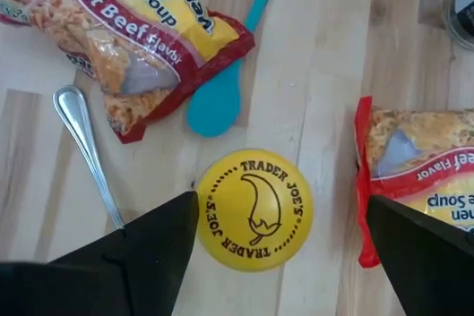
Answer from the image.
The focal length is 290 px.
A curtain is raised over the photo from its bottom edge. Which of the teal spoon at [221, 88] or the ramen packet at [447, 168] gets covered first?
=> the ramen packet
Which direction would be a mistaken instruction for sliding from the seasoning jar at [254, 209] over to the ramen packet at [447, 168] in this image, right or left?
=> left
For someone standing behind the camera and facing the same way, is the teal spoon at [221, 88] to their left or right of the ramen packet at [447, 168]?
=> left
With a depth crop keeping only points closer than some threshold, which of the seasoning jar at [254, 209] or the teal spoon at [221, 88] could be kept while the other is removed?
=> the seasoning jar
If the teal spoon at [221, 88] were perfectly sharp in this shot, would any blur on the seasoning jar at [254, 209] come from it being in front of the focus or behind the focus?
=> in front of the focus
